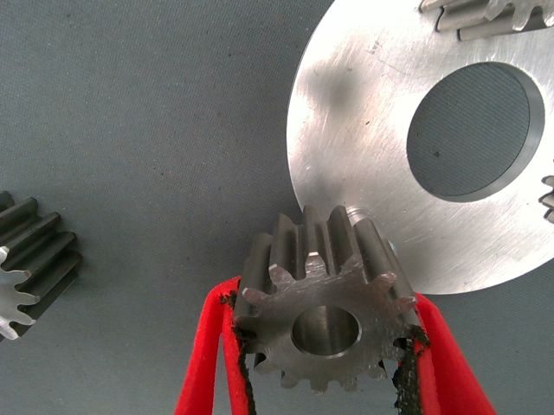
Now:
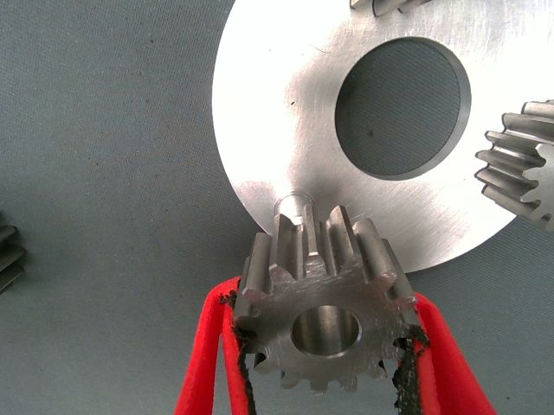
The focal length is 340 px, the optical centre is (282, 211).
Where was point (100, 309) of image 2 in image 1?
[150, 317]
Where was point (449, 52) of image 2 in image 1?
[527, 78]
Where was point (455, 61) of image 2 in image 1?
[531, 87]
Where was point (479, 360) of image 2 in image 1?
[520, 381]
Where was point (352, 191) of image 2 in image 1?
[416, 211]
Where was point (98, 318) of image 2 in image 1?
[146, 326]
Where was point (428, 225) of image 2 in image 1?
[487, 247]
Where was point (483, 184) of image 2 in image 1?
[547, 209]
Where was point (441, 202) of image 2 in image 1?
[502, 225]
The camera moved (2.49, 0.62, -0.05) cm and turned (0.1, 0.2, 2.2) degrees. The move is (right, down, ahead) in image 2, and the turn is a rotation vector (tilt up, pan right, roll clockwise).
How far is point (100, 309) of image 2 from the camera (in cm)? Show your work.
Same point in image 1: (150, 317)
Lens distortion: small
Corrected for the turn = (150, 317) rotated by (-0.1, -0.2, -2.2) degrees = (153, 323)
Parallax in x = 153 - 100 = 53 px
Pixels from centre = 153 - 282 = -129 px
Depth = (focal length · move right - pixels from centre · move ahead) / parallax = (340 · 2.49 - (-129) · (-0.05)) / 53 = (846.6 - 6.45) / 53 = 840.15 / 53 = 15.9 cm
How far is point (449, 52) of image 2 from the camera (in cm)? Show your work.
Same point in image 1: (527, 78)
Lens distortion: small
Corrected for the turn = (527, 78) rotated by (-0.1, -0.2, -2.2) degrees = (520, 70)
Parallax in x = 520 - 449 = 71 px
Pixels from centre = 520 - 282 = 238 px
Depth = (focal length · move right - pixels from centre · move ahead) / parallax = (340 · 2.49 - 238 · (-0.05)) / 71 = (846.6 - (-11.9)) / 71 = 858.5 / 71 = 12.1 cm
